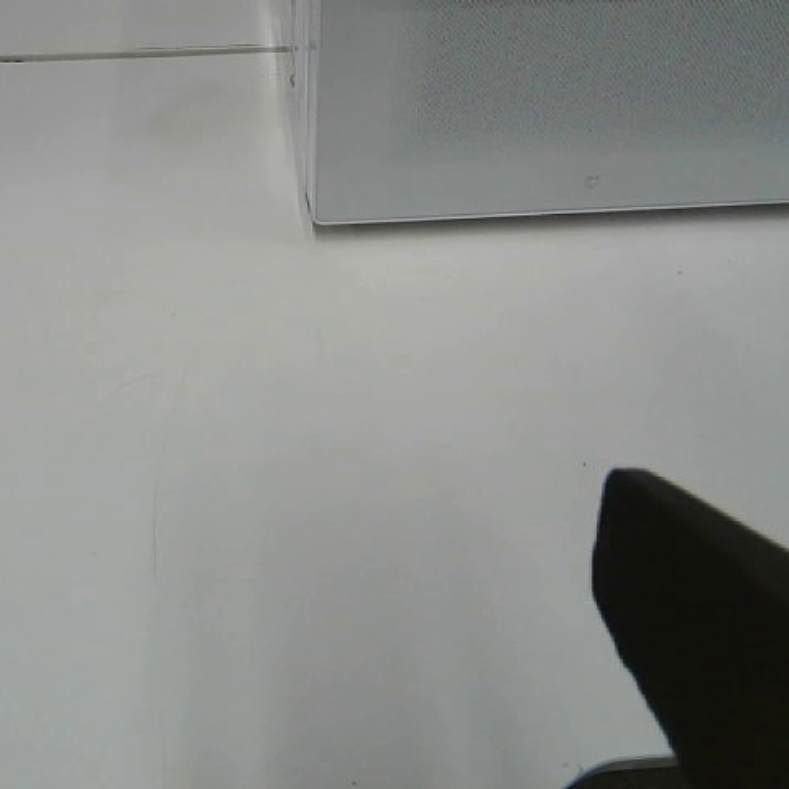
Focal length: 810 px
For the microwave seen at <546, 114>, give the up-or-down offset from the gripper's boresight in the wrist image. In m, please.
The microwave seen at <546, 114> is 0.04 m up.
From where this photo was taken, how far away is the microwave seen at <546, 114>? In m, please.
Depth: 0.47 m.
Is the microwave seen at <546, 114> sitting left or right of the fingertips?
It's right for the microwave seen at <546, 114>.
